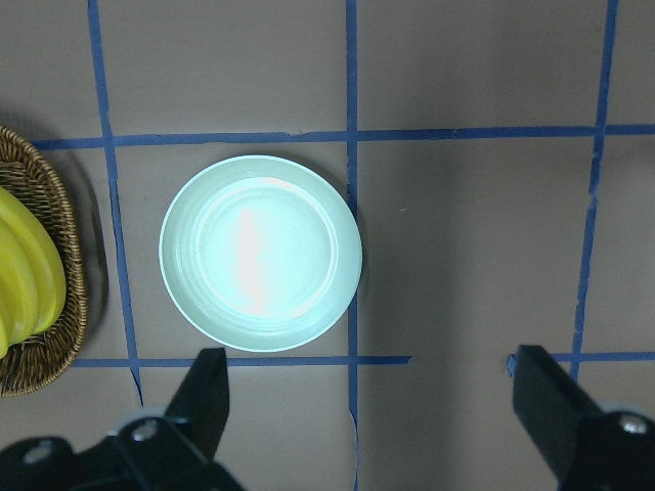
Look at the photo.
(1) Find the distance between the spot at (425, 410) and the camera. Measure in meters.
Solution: 0.528 meters.
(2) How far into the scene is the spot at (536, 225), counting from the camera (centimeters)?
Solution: 47.9 centimeters.
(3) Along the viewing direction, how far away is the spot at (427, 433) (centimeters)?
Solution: 53.4 centimeters.
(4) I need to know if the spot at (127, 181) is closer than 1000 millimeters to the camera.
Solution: Yes.
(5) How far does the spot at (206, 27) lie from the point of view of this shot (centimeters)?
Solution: 43.8 centimeters.
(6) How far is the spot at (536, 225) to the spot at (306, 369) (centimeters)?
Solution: 28.1 centimeters.
